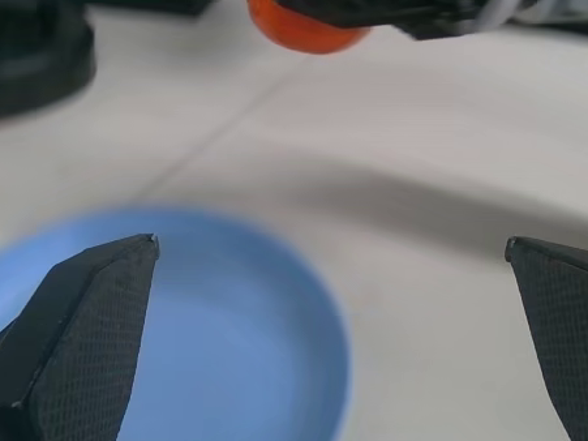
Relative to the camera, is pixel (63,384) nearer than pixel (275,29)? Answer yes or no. yes
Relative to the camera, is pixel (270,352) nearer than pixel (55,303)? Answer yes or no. no
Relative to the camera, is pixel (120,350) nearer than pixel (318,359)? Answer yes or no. yes
